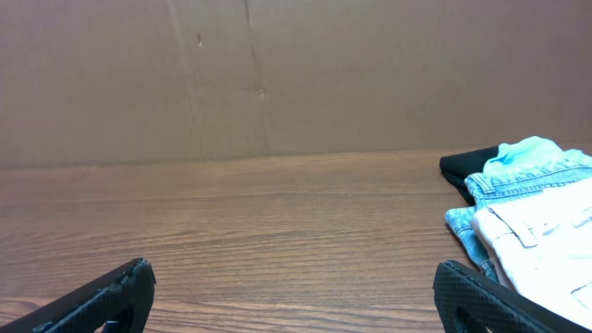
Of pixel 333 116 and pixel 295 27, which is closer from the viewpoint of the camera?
pixel 295 27

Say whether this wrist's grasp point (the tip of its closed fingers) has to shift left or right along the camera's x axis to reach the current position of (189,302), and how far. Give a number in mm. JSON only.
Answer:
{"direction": "left", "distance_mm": 111}

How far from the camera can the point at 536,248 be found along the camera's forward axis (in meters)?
0.289

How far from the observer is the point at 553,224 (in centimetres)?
30.4

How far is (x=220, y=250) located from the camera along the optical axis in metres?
0.388

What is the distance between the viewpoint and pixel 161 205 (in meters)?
0.509

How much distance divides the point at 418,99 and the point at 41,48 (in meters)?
0.760

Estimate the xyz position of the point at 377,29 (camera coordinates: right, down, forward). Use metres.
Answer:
(0.150, -0.241, 0.528)

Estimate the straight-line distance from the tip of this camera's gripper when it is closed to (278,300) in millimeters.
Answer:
238

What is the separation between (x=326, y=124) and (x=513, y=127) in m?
0.364

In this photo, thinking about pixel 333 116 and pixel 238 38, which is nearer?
pixel 238 38

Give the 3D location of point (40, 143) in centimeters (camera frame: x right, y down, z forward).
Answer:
(-59.8, -5.1, 70.2)

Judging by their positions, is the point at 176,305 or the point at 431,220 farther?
the point at 431,220

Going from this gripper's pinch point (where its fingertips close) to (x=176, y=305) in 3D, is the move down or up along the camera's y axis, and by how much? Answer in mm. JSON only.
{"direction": "down", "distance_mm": 114}

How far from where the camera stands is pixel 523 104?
1.837ft

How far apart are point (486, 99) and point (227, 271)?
0.549 m

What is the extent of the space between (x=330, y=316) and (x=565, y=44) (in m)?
0.606

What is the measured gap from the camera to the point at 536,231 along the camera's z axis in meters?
0.301

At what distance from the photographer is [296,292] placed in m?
0.314

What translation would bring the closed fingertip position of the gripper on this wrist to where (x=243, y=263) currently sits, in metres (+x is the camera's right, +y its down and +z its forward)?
(-0.060, 0.084, 0.268)

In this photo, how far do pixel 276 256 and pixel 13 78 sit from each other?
2.312 ft

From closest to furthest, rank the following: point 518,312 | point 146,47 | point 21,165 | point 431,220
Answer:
point 518,312 → point 431,220 → point 146,47 → point 21,165

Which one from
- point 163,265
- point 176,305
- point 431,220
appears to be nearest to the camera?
point 176,305

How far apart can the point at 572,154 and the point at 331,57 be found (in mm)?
388

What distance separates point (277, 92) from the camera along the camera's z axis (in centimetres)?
59.2

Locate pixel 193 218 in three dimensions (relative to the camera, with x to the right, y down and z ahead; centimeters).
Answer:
(-15.4, 8.3, 46.3)

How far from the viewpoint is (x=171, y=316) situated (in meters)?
0.302
